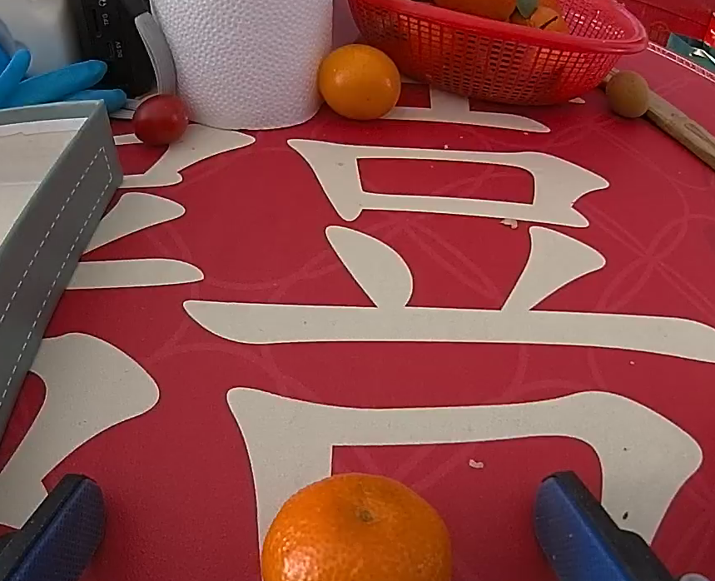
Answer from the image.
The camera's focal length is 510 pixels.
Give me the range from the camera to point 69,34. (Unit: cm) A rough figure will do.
19 cm.
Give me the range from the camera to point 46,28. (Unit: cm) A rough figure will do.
18 cm.
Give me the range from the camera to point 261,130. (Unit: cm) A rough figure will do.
20 cm.
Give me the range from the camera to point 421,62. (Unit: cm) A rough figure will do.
21 cm.
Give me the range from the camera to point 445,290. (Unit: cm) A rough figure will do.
15 cm.
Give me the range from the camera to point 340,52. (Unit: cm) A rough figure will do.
19 cm.
